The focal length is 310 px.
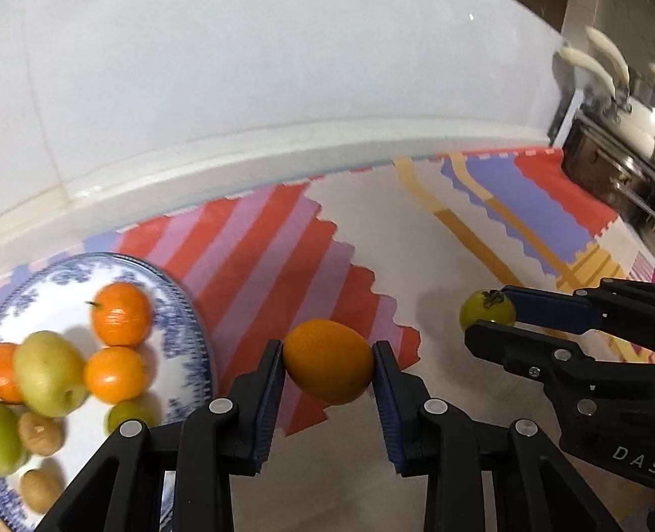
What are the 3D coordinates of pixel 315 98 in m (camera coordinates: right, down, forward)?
(-0.010, -0.145, 0.239)

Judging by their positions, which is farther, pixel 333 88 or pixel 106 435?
pixel 333 88

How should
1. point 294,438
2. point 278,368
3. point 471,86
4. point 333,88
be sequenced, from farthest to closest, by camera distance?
1. point 471,86
2. point 333,88
3. point 294,438
4. point 278,368

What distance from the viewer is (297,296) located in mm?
201

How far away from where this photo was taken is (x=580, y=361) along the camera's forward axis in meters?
0.083

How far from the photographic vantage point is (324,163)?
0.276 metres

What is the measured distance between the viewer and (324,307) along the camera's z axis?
0.198m

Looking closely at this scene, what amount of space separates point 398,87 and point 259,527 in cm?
35.8

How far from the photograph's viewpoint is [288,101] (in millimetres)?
231

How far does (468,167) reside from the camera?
34.8 centimetres

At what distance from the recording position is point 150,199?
21.6cm

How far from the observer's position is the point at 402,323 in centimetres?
19.5

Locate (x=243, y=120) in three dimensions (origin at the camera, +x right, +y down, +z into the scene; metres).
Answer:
(-0.068, -0.118, 0.225)

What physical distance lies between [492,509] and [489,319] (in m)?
0.112

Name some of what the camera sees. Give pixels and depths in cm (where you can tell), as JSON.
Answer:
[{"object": "blue-patterned plate", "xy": [181, 311], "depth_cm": 16.9}, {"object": "tomato", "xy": [487, 314], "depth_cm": 13.5}, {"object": "yellow-green pear", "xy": [49, 372]}]

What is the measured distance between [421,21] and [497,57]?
0.458 feet

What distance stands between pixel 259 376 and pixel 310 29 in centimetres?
23.9

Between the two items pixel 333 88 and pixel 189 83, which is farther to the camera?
pixel 333 88
